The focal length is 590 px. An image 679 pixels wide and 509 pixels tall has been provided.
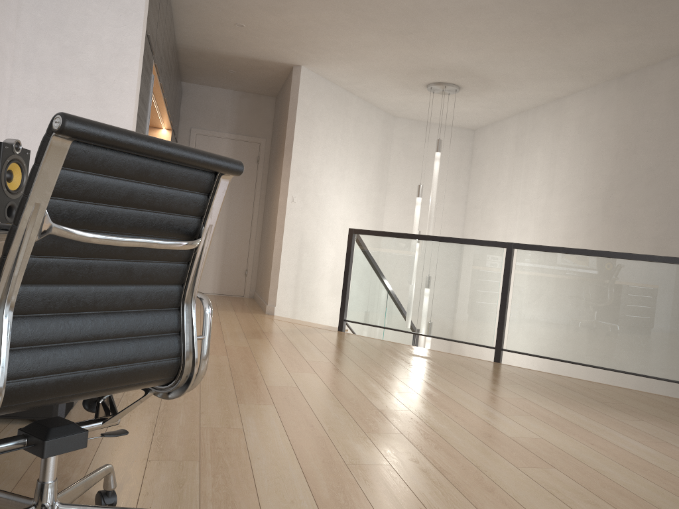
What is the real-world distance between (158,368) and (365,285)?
4262 millimetres

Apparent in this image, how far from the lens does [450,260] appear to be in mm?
5143

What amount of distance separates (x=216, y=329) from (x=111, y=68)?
8.22 feet

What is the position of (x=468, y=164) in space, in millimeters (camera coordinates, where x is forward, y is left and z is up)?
(8505, -1865, 1309)

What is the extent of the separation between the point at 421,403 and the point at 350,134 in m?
4.64

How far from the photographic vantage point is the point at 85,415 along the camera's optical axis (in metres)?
2.45

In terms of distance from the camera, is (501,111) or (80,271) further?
(501,111)

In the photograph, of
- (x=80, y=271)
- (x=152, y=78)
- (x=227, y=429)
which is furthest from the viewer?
(x=152, y=78)

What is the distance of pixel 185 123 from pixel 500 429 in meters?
6.00

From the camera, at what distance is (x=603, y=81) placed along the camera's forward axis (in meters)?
5.76

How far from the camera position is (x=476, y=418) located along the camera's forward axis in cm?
307

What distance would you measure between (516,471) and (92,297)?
184cm

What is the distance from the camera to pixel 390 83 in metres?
6.60

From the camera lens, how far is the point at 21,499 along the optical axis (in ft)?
4.43

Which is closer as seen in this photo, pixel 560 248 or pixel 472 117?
pixel 560 248

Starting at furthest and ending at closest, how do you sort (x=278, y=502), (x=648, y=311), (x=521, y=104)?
(x=521, y=104)
(x=648, y=311)
(x=278, y=502)

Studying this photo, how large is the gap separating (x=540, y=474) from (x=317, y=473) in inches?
36.0

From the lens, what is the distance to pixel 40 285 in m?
1.11

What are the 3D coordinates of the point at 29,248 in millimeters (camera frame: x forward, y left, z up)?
(1049, 553, 10)

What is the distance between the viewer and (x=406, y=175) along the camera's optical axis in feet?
27.2

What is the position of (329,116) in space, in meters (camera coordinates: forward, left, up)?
(6.85, 0.11, 1.60)

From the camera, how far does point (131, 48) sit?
10.2ft
